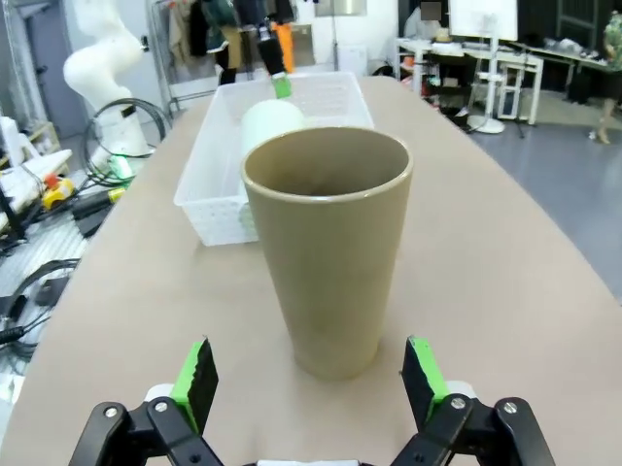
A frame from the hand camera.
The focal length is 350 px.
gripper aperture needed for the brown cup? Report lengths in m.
0.071 metres
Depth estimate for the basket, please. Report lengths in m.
0.524 metres
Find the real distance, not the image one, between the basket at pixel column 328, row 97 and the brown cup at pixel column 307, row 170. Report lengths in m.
0.368 metres
